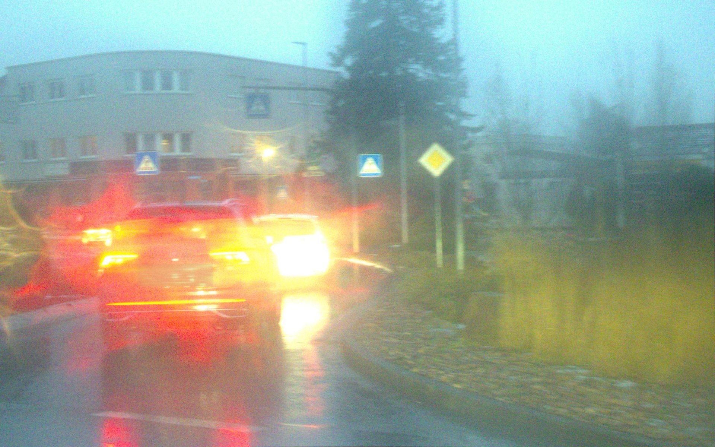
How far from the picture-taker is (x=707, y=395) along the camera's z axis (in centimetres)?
917

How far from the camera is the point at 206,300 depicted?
518 inches

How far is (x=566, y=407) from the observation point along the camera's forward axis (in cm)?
901

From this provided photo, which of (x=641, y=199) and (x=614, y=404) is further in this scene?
(x=641, y=199)

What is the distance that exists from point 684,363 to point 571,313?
2.99m

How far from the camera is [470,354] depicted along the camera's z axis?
40.2ft

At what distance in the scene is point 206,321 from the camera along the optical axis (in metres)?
13.1

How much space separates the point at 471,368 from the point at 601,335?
1164mm

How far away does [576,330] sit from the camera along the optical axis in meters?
11.3

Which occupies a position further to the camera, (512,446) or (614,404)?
(614,404)

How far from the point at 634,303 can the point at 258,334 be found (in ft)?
14.5

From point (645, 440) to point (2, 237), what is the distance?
42.8 ft

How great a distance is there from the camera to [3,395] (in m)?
18.6

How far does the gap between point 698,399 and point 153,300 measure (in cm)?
614

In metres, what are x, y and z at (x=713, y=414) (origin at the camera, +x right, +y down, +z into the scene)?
(2.38, 1.29, 8.48)

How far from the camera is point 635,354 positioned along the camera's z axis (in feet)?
33.7

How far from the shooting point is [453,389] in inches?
394

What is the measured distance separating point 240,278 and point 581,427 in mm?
5738

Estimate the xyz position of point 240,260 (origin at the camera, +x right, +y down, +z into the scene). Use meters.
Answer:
(-1.19, 0.42, 13.23)

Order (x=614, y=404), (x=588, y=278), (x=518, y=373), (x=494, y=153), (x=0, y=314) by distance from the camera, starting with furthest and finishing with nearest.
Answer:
(x=494, y=153)
(x=0, y=314)
(x=588, y=278)
(x=518, y=373)
(x=614, y=404)

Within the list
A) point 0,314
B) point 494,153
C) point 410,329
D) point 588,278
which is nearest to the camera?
point 588,278

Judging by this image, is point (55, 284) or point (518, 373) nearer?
point (518, 373)

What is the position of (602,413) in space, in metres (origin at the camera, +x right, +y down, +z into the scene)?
(1.68, 1.31, 8.66)
